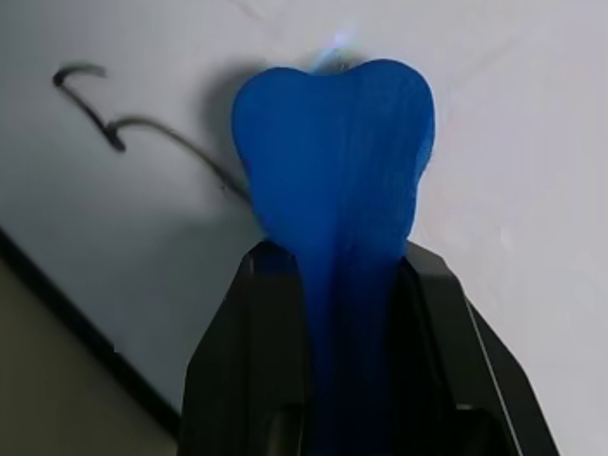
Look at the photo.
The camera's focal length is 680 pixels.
Question: Guess how far pixel (x=477, y=372) is from the lens. Use meters.
Answer: About 0.091 metres.

Question: Which one is more distant from the lens: the blue eraser at (x=337, y=163) or pixel (x=14, y=156)?
Answer: Pixel (x=14, y=156).

Question: Tell me how far into the scene the black scribble at (x=113, y=133) sits, measured from the camera. Use meters.
Answer: About 0.155 metres.

Question: I want to know how far pixel (x=287, y=139) is from the camera. Use meters.
Answer: About 0.122 metres.

Question: How far into the scene is pixel (x=6, y=38), counting from the camera (meters)?
Answer: About 0.154 metres.

Question: I'd like the distance from the camera to pixel (x=320, y=78). Use meters.
Answer: About 0.123 metres.

Question: From this vantage point, how far off is pixel (x=102, y=154) (meters)?
Answer: About 0.156 metres.

